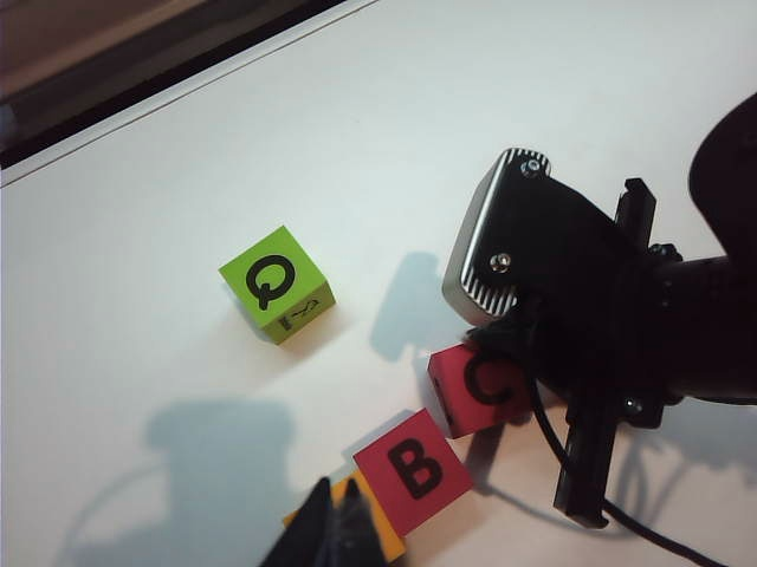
Operator: Suppose you tipped the photo onto its side so its top edge faced right. Which of the lime-green cube at (275,278) or the yellow block at (393,546) would sit nearer the right edge?
Robot: the lime-green cube
Operator: If this photo were mirrored horizontally, which would appear on the left, the lime-green cube at (275,278) or the yellow block at (393,546)?
Robot: the yellow block
Operator: Working left-to-right across the frame, which of the lime-green cube at (275,278) and the yellow block at (393,546) gets handled last, the lime-green cube at (275,278) or the yellow block at (393,546)?
Robot: the yellow block
